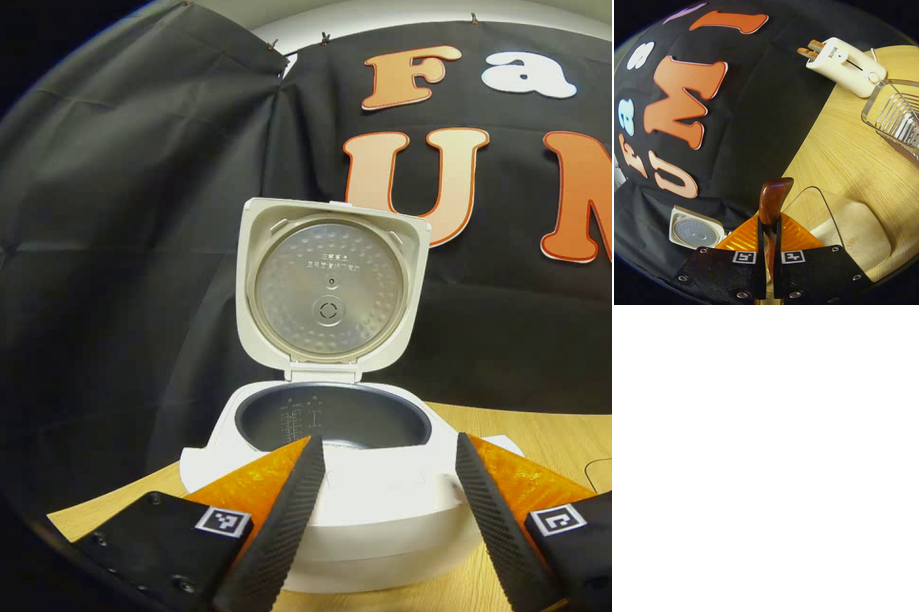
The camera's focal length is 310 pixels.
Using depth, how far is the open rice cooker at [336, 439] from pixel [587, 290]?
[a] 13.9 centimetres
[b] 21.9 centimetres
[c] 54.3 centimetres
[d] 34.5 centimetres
c

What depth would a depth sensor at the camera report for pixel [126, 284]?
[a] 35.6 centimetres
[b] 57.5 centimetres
b

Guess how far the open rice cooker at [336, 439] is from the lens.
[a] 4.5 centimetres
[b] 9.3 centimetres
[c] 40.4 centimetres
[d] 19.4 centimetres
c

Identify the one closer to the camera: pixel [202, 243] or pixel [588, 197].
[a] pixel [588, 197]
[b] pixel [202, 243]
a

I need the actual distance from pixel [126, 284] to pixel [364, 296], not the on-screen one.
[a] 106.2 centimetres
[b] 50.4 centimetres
b

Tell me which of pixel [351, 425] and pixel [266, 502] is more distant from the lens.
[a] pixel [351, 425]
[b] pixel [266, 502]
a

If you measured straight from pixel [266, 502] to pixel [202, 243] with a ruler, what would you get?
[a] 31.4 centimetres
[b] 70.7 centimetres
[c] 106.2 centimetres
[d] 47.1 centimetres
b

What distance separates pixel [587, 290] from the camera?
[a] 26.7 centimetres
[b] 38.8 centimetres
b

